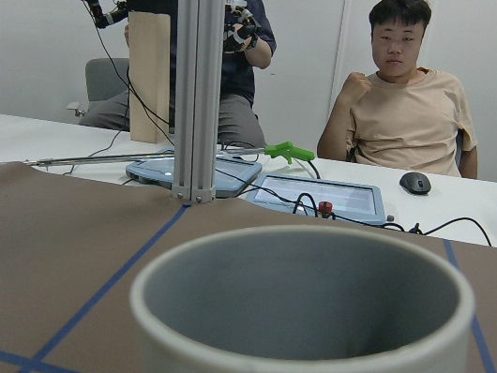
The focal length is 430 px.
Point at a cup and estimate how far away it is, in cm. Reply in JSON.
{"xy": [295, 313], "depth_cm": 14.6}
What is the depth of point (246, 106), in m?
1.632
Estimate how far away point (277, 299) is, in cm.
14.5
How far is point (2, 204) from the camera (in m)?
0.650
